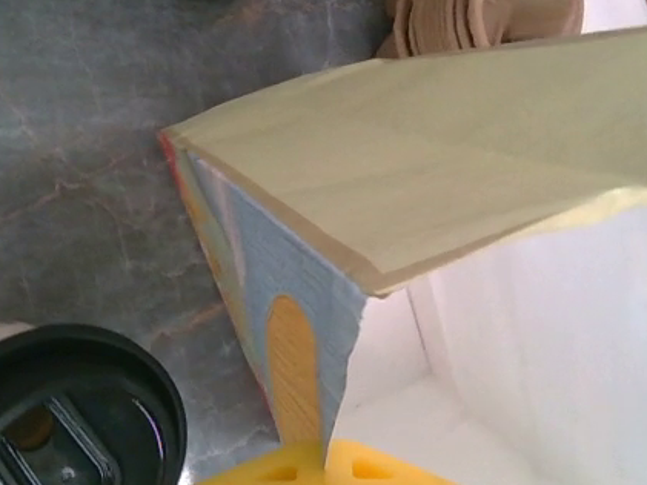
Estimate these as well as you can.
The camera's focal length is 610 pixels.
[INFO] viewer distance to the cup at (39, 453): 177 mm
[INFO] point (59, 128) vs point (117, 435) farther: point (59, 128)
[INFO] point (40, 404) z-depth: 179 mm
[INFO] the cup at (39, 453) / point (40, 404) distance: 14 mm
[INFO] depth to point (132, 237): 318 mm
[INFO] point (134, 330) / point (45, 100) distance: 124 mm
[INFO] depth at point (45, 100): 287 mm
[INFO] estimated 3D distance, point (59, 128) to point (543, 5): 311 mm
